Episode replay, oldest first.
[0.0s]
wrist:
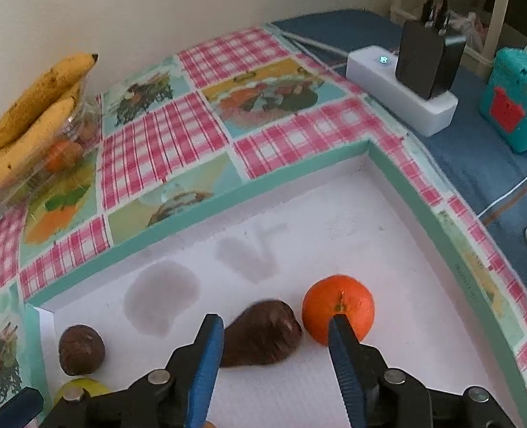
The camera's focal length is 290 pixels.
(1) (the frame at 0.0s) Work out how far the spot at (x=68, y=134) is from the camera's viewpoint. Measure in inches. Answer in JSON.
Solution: {"result_in": 9.3}
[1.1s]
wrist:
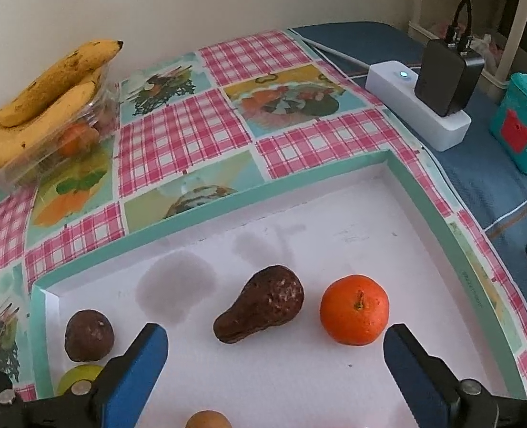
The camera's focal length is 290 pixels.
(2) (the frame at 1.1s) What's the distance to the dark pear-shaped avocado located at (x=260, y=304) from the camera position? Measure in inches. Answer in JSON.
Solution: {"result_in": 5.8}
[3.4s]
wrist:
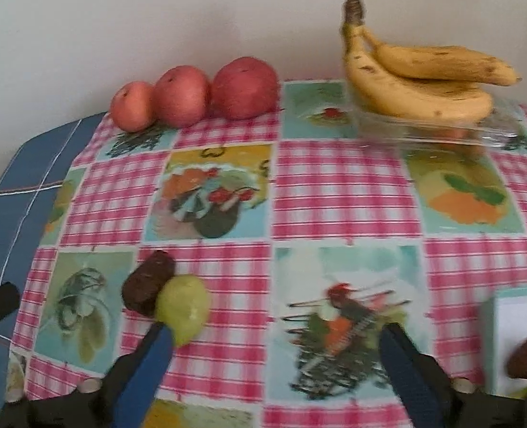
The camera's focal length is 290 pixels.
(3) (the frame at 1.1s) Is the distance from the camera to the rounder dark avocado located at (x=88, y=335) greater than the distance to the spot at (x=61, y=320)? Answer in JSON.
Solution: {"result": false}
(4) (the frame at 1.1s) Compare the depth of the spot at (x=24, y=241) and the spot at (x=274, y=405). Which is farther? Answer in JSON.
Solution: {"result": "spot at (x=24, y=241)"}
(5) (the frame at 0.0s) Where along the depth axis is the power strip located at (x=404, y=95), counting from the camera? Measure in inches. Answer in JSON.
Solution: {"result_in": 8.8}
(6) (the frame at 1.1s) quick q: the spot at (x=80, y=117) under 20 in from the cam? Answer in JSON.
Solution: {"result": true}
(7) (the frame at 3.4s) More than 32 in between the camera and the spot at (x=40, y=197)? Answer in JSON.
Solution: {"result": false}
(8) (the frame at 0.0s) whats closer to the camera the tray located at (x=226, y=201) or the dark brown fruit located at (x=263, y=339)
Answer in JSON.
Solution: {"result": "dark brown fruit"}
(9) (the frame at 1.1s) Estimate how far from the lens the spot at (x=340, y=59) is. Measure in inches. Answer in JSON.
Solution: {"result_in": 12.9}
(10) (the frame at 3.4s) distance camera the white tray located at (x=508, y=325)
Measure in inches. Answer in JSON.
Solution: {"result_in": 6.1}
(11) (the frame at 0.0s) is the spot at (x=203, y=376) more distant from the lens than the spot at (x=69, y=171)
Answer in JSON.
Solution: {"result": false}
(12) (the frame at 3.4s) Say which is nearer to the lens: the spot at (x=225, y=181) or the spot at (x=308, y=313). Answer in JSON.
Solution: {"result": "spot at (x=308, y=313)"}
